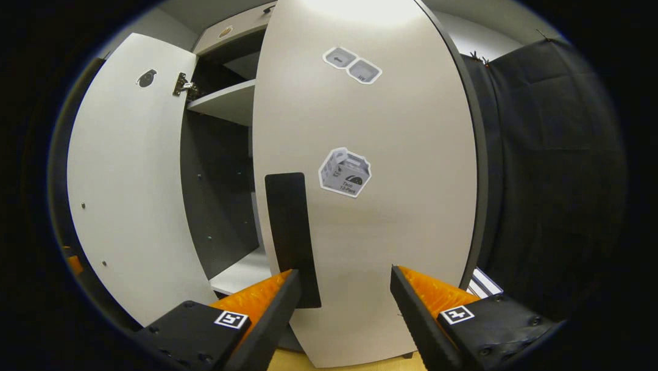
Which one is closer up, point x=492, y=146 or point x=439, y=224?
Between point x=492, y=146 and point x=439, y=224, the one closer to the camera is point x=439, y=224.

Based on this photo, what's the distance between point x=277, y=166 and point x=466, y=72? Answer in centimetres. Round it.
The segment joining point x=277, y=166 and point x=466, y=72 has a length of 27 centimetres.

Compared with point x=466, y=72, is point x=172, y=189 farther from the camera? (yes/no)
yes

